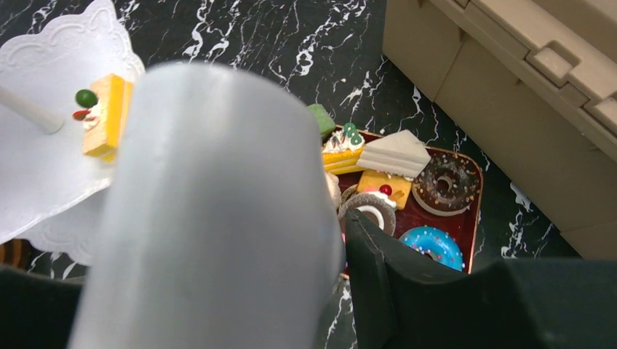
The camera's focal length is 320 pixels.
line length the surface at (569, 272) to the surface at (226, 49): 49 cm
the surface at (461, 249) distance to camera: 34 cm
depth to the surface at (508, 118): 30 cm
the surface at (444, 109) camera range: 38 cm
